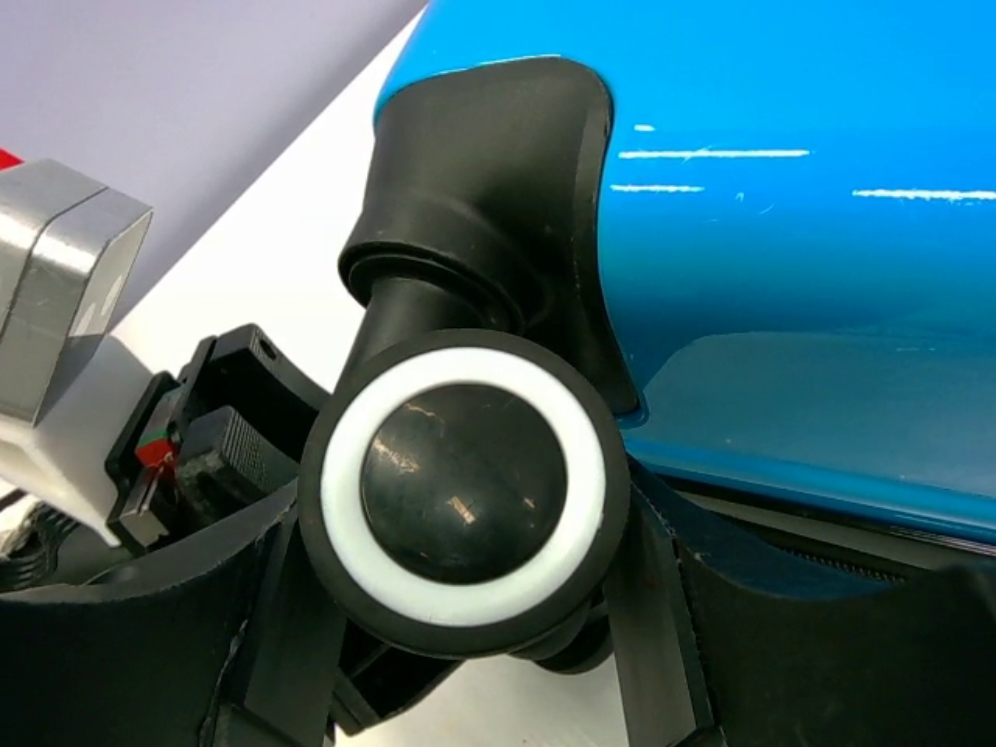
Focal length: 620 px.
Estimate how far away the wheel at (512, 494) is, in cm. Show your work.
True span: about 5.4 cm
Edges: (299, 494), (627, 494)
Span in the image = 627 - 299 = 328 px
Depth = focal length * true span / span in the image = 620 * 5.4 / 328 = 10.2 cm
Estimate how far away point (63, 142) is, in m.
0.51
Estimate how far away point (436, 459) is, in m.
0.10
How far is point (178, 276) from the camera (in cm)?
57.8
